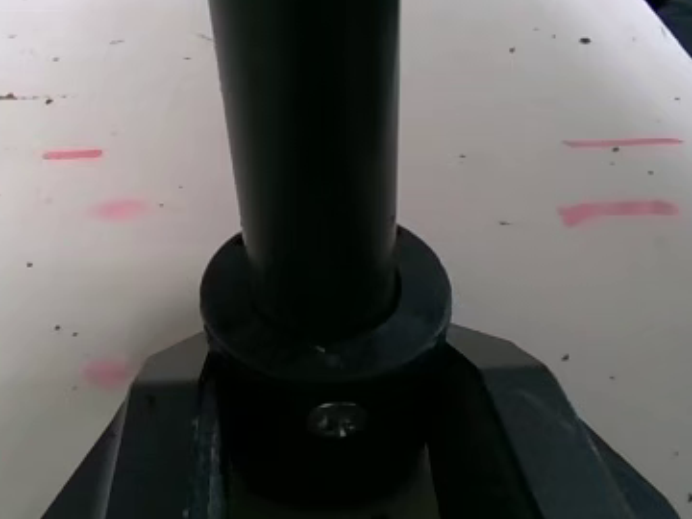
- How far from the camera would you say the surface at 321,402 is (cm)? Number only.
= 7.6
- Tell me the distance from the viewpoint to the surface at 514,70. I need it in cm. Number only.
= 17.4
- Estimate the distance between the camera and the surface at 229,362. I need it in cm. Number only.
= 7.8
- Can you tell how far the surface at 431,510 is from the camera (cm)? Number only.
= 9.5
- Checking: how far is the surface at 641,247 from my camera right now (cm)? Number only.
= 13.3
